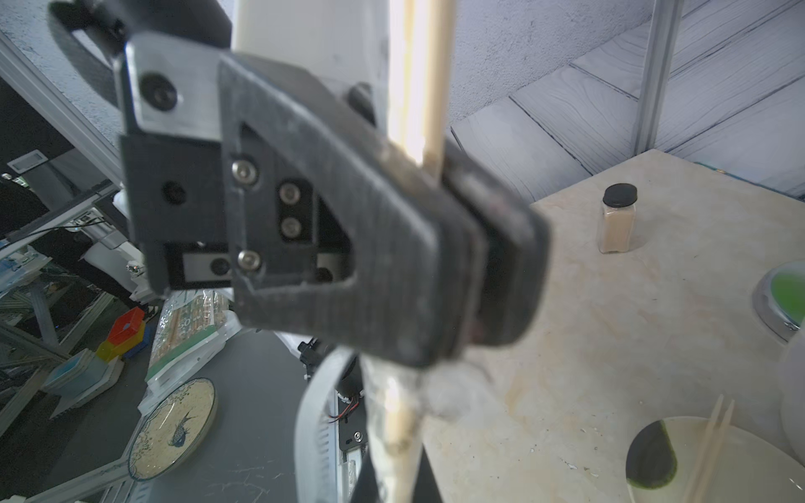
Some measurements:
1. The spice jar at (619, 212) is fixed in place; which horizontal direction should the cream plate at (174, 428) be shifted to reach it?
Right.
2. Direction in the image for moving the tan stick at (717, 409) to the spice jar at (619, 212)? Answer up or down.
Up.
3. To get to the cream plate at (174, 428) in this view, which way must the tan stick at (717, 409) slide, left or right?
Left.
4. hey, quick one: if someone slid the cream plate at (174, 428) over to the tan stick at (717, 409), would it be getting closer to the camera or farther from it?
Closer.
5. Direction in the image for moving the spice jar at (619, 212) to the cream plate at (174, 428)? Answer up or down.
Down.
